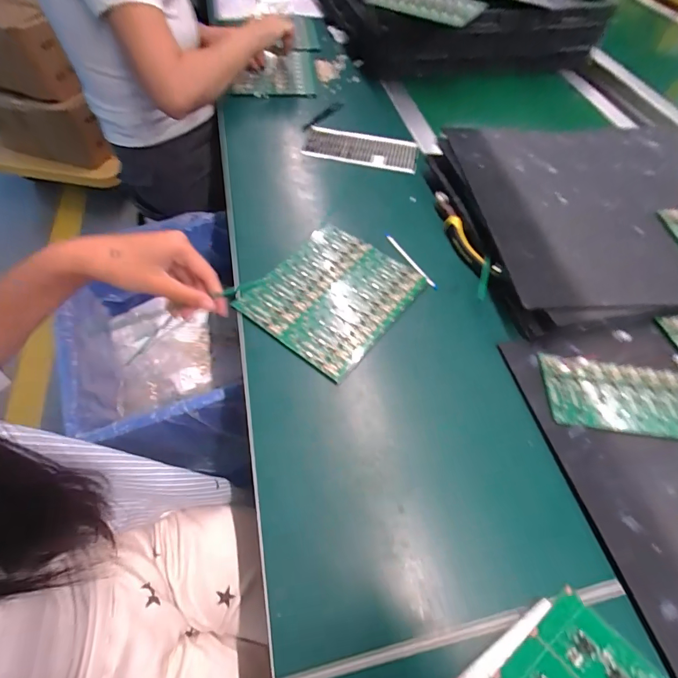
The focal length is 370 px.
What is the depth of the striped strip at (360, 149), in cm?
67.4
